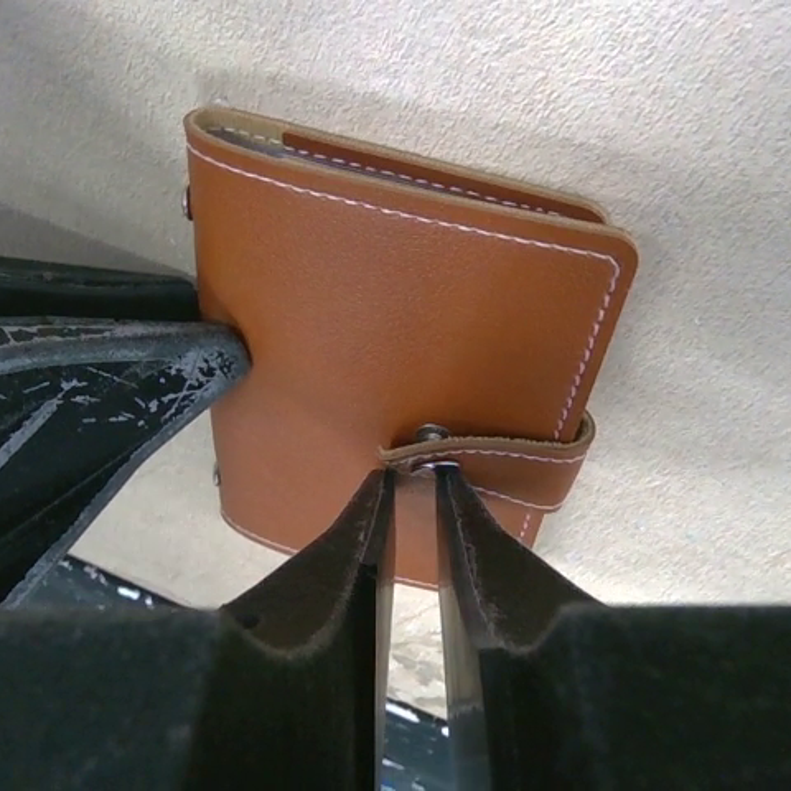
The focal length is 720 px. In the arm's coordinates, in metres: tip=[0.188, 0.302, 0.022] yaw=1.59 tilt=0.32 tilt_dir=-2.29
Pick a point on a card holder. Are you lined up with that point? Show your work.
Card holder: at (416, 280)
Where the gripper would land: (414, 480)
Gap right in the picture ~ 0.000 m
Gap up in the picture ~ 0.047 m
Picture right, in the arm's axes = (cos(yaw), sin(yaw)) = (cos(1.59), sin(1.59)) = (-0.019, 1.000)
Picture up, in the arm's axes = (-sin(yaw), cos(yaw)) = (-1.000, -0.019)
Move = gap right * picture right + gap up * picture up = 0.000 * (-0.019, 1.000) + 0.047 * (-1.000, -0.019) = (-0.047, -0.001) m
Target = tip + move = (0.188, 0.302) + (-0.047, -0.001) = (0.141, 0.301) m
Length of the move = sqrt((-0.047)**2 + (-0.001)**2) = 0.047 m
Lined up (within 0.02 m)? 0.047 >= 0.02, so no
